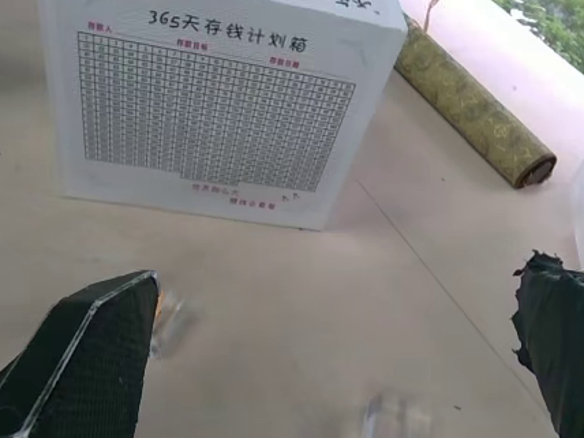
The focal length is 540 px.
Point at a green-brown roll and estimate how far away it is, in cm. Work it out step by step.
Position in the image: (470, 105)
Edges: (450, 123), (484, 88)
Size in pixels = sqrt((484 - 450)**2 + (123 - 88)**2) = 49 px
Real size ~ 3.6 cm
Depth = focal length * real size / size in pixels = 540 * 3.6 / 49 = 39.7 cm
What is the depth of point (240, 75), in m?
0.27
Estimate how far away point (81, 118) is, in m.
0.28
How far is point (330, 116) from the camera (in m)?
0.28
